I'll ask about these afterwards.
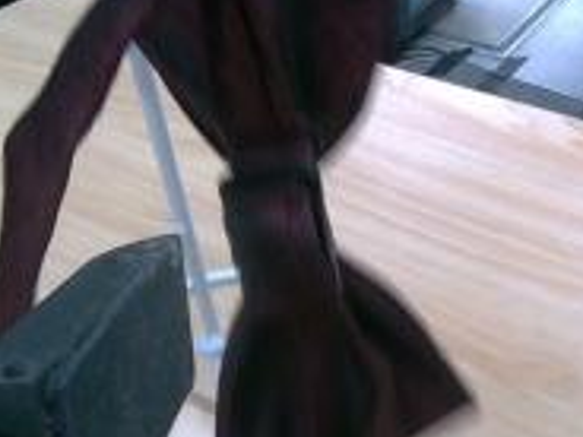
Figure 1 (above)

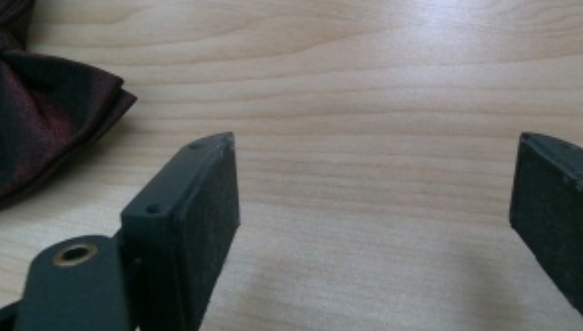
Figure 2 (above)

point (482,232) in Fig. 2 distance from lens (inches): 4.7
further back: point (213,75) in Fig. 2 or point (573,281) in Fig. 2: point (213,75) in Fig. 2
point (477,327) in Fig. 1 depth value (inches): 11.5
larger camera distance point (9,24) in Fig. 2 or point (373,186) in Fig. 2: point (9,24) in Fig. 2
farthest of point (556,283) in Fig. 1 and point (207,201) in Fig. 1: point (207,201) in Fig. 1
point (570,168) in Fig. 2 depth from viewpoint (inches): 2.9
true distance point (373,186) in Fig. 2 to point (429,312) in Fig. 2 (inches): 1.5
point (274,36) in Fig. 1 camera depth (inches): 4.6
